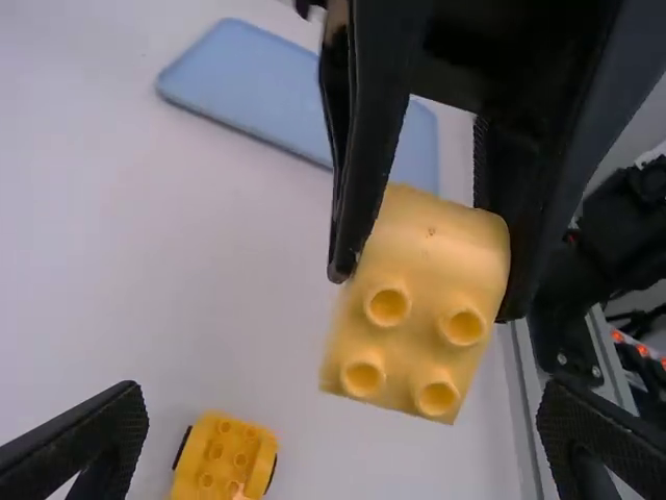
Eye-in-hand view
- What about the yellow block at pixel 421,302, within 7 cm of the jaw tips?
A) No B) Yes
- B
